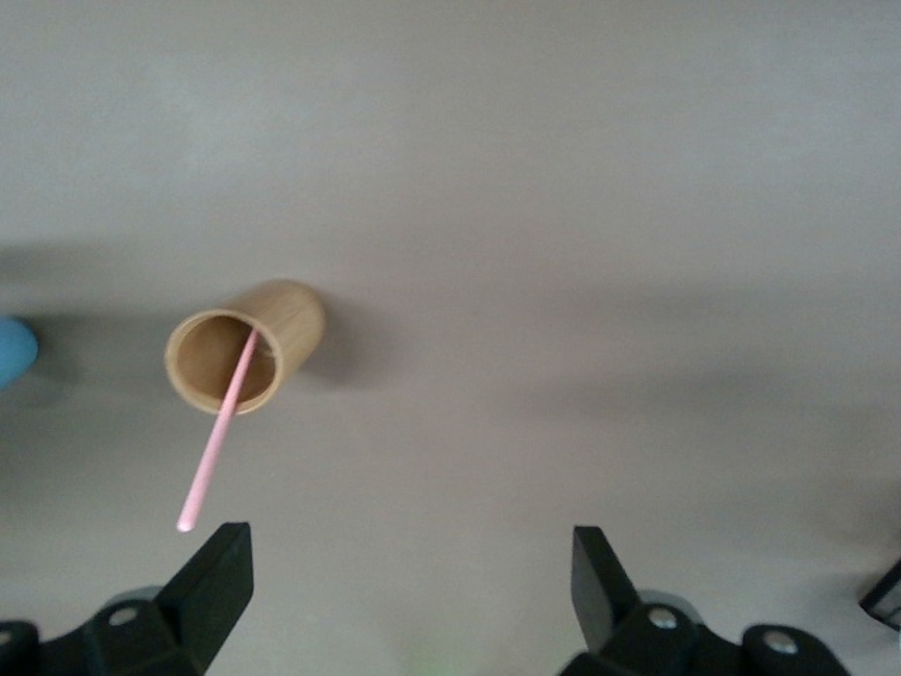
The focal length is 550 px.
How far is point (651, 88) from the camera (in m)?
0.441
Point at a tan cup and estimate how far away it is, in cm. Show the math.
Location: (283, 309)
Edge pixels: (173, 385), (324, 316)
Span in pixels = sqrt((324 - 173)**2 + (385 - 316)**2) = 166 px
Actual span ~ 14.0 cm
Distance from the camera = focal length * actual span / span in pixels = 550 * 14.0 / 166 = 46.4 cm
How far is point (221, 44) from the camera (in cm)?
43.8
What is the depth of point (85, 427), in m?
0.536
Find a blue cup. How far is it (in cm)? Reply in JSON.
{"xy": [17, 338], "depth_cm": 49.0}
